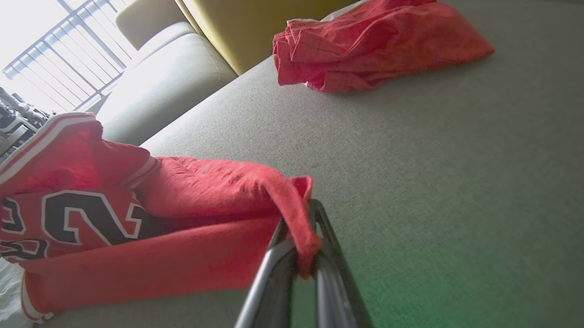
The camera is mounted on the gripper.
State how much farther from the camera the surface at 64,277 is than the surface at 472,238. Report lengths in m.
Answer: 0.047
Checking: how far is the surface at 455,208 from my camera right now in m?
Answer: 0.128
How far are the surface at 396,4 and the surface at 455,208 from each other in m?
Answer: 0.204
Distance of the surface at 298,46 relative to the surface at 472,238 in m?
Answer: 0.174
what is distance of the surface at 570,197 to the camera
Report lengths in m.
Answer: 0.109
